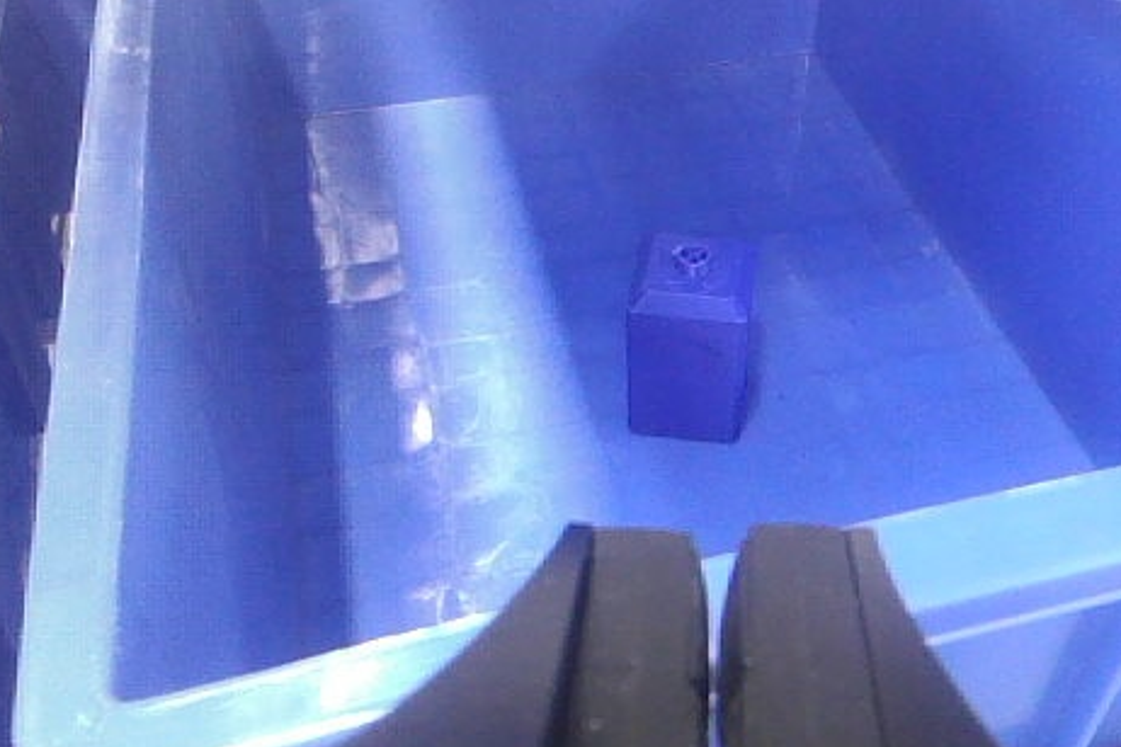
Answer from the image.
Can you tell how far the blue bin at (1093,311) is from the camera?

Looks like 45.4 centimeters.

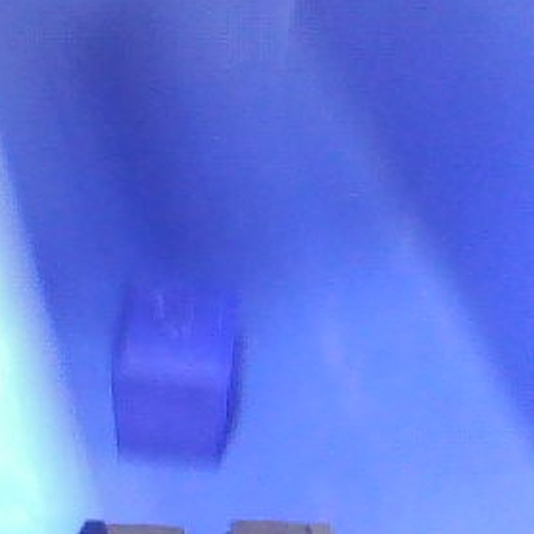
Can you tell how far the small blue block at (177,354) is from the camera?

Looks like 34.4 centimeters.

